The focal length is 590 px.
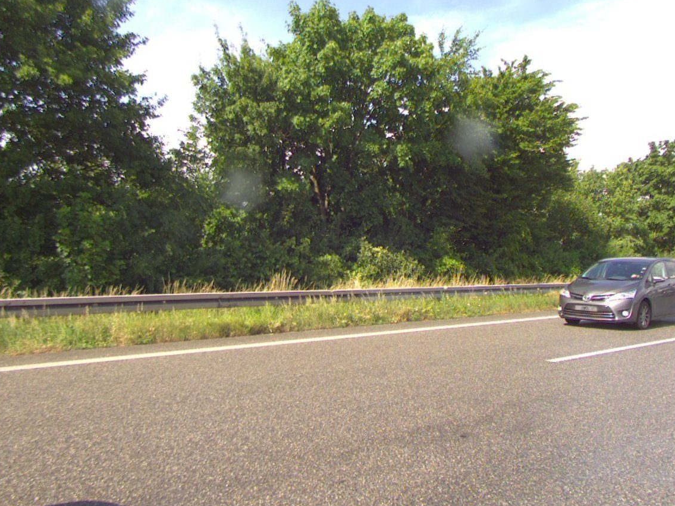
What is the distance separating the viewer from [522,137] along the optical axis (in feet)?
84.3

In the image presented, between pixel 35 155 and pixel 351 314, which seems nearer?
pixel 351 314

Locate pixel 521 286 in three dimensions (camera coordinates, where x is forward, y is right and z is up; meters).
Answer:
(19.08, 5.79, -1.02)

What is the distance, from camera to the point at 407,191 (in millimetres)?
21333

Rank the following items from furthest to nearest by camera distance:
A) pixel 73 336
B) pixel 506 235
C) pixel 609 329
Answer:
pixel 506 235, pixel 609 329, pixel 73 336

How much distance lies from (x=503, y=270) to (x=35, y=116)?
16.8 meters

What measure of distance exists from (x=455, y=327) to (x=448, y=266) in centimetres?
800

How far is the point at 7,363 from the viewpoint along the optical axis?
25.6 feet

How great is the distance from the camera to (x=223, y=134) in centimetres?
1742

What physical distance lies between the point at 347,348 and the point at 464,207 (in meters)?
16.2

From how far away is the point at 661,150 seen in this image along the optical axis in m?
38.8

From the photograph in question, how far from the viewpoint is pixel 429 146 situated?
1900 centimetres

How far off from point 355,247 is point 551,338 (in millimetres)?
8611

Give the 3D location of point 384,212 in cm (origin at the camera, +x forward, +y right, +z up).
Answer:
(2264, 176, 148)

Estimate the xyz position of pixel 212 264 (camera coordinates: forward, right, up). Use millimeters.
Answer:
(15501, -3350, -286)

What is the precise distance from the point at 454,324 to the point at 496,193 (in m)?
10.5

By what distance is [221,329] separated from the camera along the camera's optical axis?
11104 mm

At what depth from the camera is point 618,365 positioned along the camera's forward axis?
854 cm

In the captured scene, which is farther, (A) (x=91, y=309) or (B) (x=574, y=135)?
(B) (x=574, y=135)

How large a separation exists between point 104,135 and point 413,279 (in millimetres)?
10124

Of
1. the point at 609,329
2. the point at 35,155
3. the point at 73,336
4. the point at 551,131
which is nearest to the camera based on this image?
the point at 73,336

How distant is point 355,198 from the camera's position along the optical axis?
1964 centimetres

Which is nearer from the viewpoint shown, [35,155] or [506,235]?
[35,155]
